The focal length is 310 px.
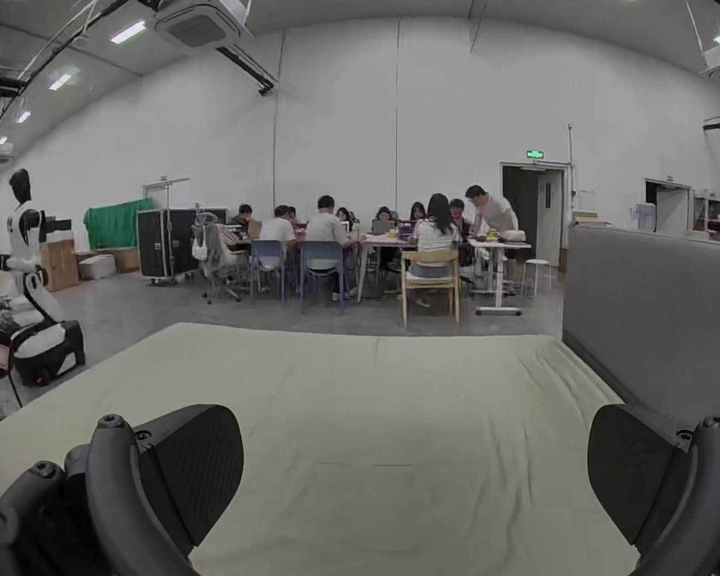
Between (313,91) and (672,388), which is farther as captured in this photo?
(313,91)

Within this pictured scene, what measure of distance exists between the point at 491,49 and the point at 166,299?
739.7cm

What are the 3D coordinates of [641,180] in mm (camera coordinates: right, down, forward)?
(6177, -2345, 4644)

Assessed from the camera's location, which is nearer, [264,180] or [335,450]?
[335,450]

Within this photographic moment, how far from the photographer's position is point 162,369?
3.518 feet

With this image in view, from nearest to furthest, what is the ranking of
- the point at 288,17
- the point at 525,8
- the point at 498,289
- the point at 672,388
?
the point at 672,388 < the point at 498,289 < the point at 525,8 < the point at 288,17

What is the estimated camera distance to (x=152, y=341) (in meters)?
1.34

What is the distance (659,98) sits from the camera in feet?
12.95

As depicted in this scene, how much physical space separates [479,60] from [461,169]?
241.2 cm

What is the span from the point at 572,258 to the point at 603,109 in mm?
6545

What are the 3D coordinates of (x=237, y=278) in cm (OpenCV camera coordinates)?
(-183.5, -11.8, 446.2)

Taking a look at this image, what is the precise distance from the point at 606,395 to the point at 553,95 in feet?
21.62

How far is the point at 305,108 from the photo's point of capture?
5.62 meters

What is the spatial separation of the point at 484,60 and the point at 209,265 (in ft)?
20.18

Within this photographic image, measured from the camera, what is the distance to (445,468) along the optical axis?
597 millimetres

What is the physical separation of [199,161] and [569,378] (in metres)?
7.69

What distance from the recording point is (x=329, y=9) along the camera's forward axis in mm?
4577

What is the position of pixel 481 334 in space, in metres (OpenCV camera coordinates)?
(1.052, 0.424, 2.570)

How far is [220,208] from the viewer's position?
6417mm

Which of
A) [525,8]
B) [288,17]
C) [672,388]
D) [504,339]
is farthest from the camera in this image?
[288,17]

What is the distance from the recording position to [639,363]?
608 millimetres

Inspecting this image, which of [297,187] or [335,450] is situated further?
[297,187]

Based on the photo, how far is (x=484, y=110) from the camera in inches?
197.69
